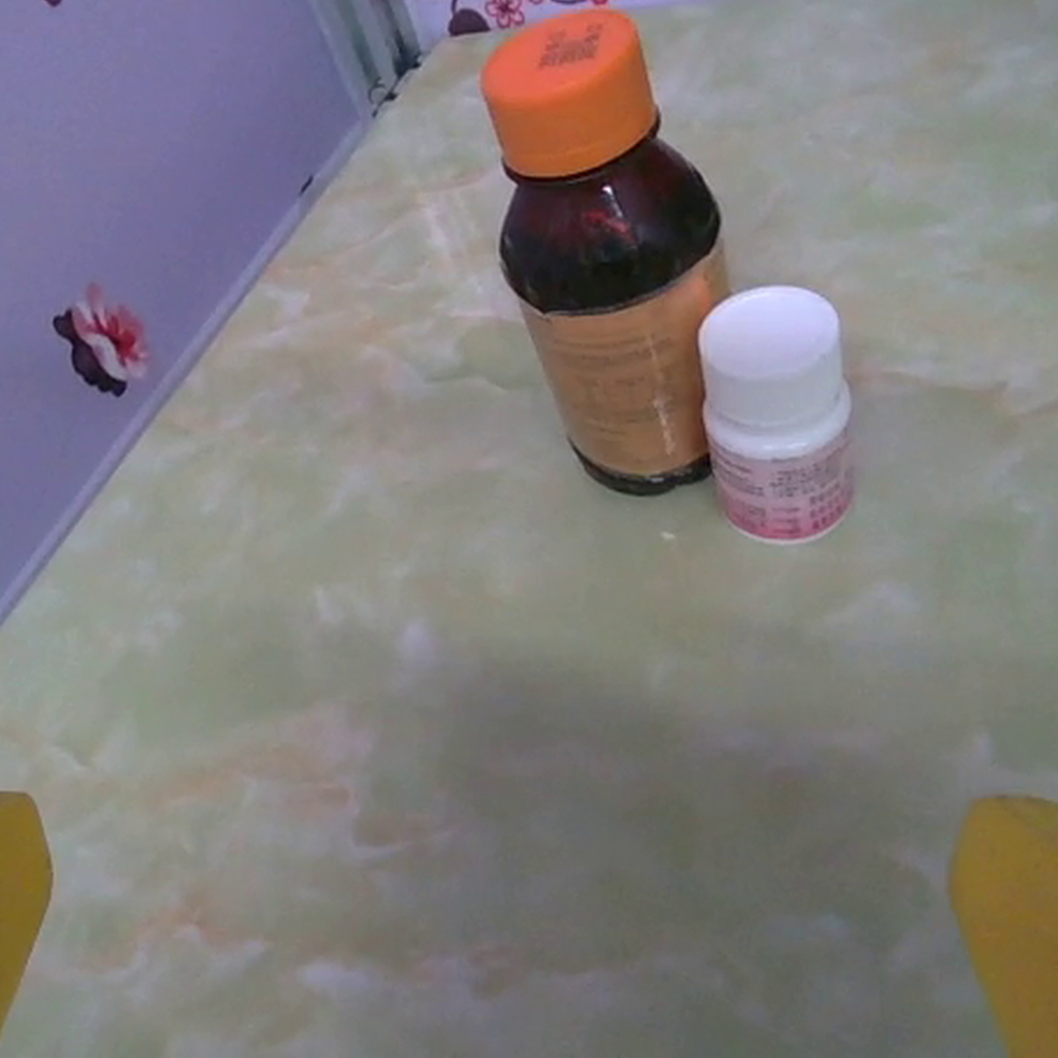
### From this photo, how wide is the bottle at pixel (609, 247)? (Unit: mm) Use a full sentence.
For the bottle at pixel (609, 247), the width is 42 millimetres.

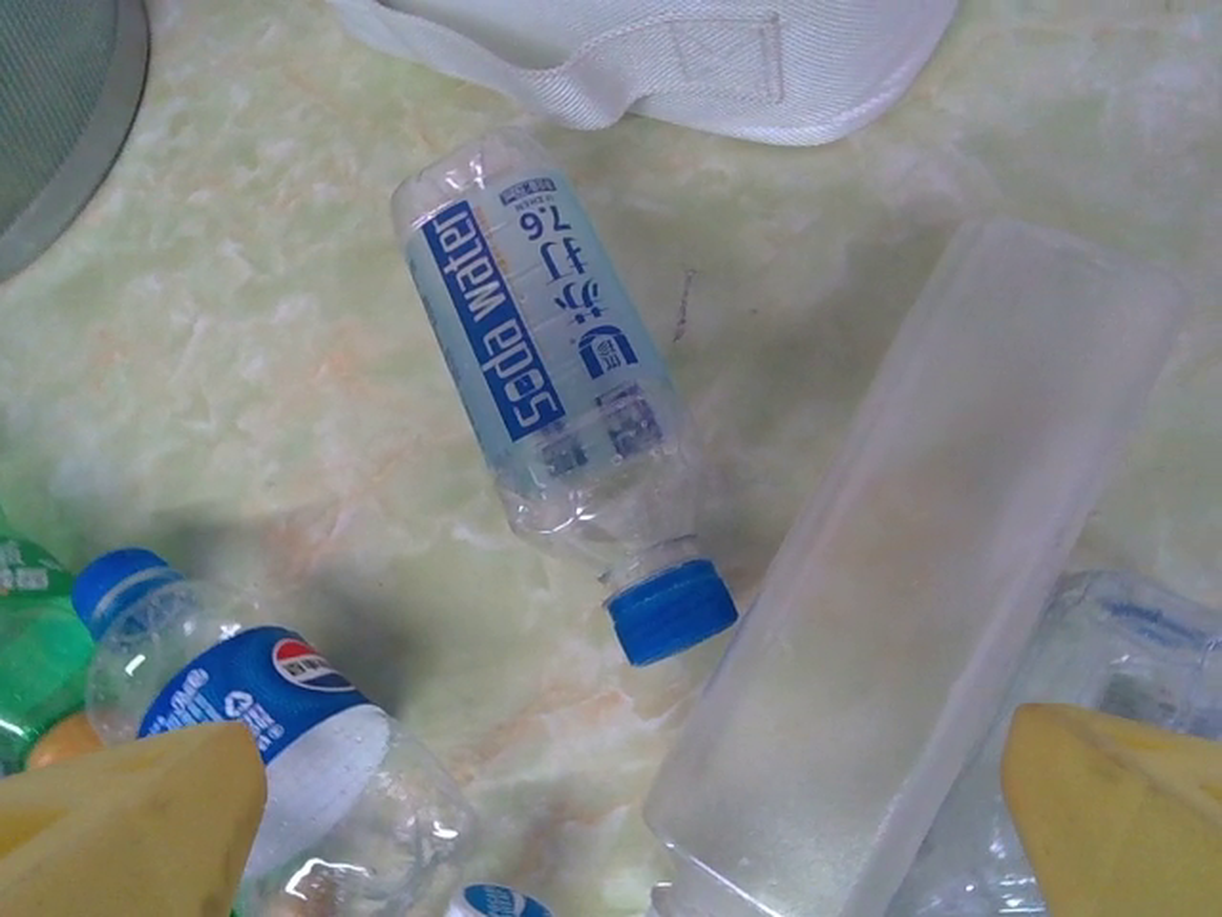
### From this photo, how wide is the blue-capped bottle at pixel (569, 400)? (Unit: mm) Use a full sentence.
For the blue-capped bottle at pixel (569, 400), the width is 53 millimetres.

